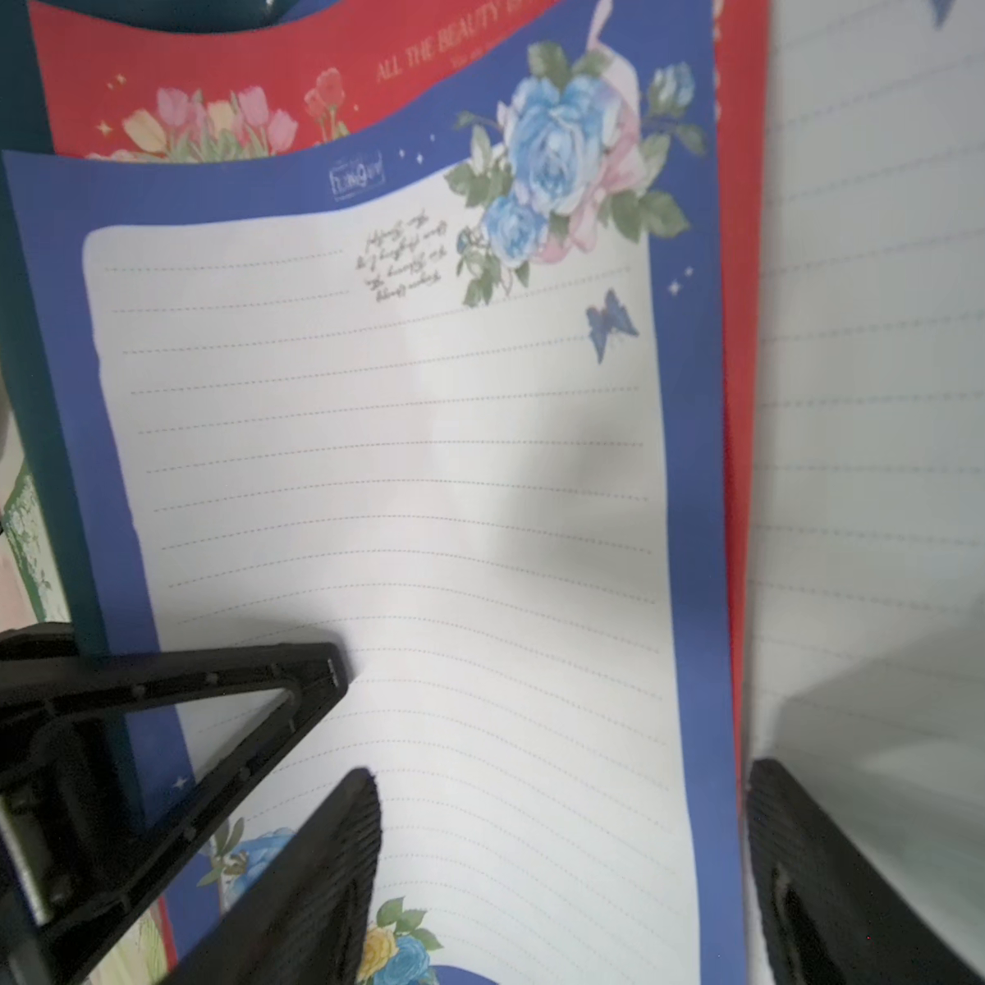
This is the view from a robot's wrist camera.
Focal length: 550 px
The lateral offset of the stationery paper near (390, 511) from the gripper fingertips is 4.4 centimetres to the left.
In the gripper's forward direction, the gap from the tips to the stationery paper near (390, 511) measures 6.0 centimetres.
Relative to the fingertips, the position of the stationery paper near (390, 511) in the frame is higher.
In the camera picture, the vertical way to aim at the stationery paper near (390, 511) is up.
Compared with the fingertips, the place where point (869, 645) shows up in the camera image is higher.
